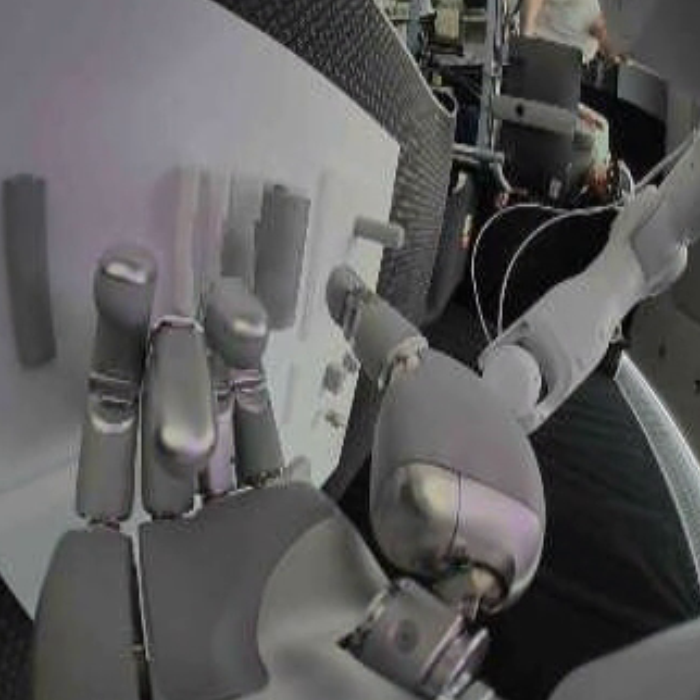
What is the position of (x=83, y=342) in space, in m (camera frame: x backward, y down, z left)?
(-0.081, 0.000, 0.100)

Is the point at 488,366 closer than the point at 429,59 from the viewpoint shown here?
Yes

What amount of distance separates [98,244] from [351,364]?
25.1 cm

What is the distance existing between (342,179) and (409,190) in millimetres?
208

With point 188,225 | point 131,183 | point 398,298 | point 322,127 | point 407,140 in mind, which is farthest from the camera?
point 398,298

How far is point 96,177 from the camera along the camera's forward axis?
0.068m

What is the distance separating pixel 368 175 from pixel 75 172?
0.236 metres

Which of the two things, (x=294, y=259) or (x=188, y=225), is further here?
(x=294, y=259)

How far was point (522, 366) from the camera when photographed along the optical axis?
0.339 meters

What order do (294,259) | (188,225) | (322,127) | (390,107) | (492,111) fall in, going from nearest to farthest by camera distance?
(188,225) → (294,259) → (322,127) → (390,107) → (492,111)

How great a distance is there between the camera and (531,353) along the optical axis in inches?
14.48

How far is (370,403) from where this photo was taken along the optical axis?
1.774 ft

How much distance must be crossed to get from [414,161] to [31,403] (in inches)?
17.13

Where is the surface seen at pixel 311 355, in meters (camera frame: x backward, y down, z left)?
(-0.251, 0.004, 0.032)

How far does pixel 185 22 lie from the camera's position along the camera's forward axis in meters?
0.073

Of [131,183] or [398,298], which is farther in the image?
[398,298]

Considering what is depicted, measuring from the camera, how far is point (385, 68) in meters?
0.235

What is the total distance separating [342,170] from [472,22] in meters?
1.706

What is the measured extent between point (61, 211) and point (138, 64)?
0.172ft

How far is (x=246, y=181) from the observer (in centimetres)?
13.2

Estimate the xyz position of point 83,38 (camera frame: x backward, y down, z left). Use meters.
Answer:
(-0.044, -0.082, 0.082)

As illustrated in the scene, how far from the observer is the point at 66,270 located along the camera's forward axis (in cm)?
6.7

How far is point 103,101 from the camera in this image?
2.35 inches
